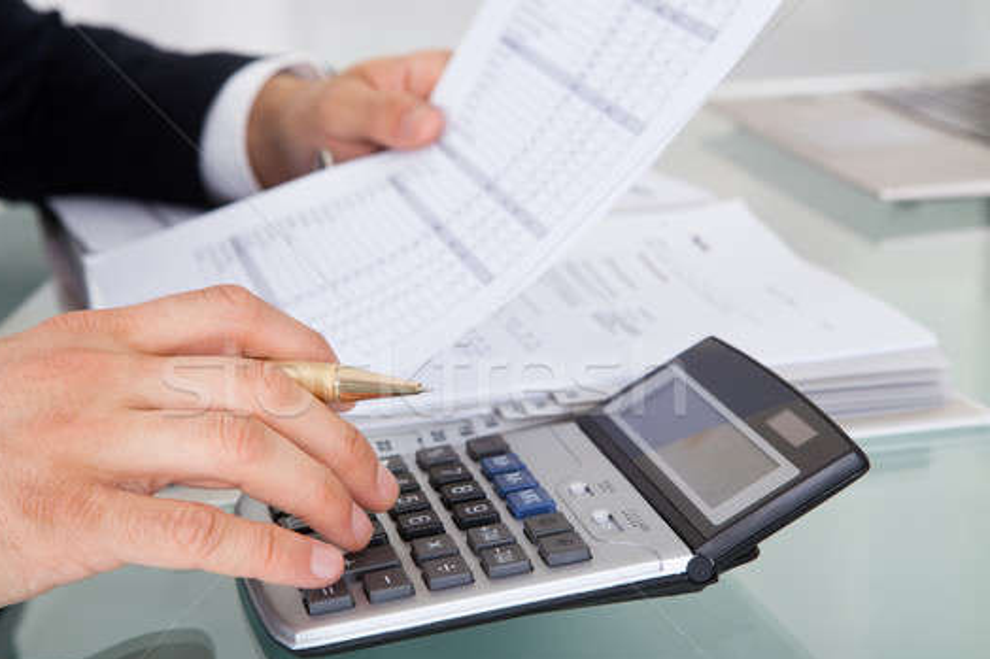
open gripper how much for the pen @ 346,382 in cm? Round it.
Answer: Edge to edge, the pen @ 346,382 spans 1 cm.
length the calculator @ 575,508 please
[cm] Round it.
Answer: The object referred to as the calculator @ 575,508 is roughly 18 cm long.
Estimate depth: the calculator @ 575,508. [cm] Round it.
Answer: The distance from the camera to the calculator @ 575,508 comes out to 49 cm.
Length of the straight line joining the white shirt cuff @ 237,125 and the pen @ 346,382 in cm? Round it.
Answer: As the crow flies, the white shirt cuff @ 237,125 to the pen @ 346,382 is 29 cm.
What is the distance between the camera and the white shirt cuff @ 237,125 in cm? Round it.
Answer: From where the picture was taken, the white shirt cuff @ 237,125 is about 74 cm away.
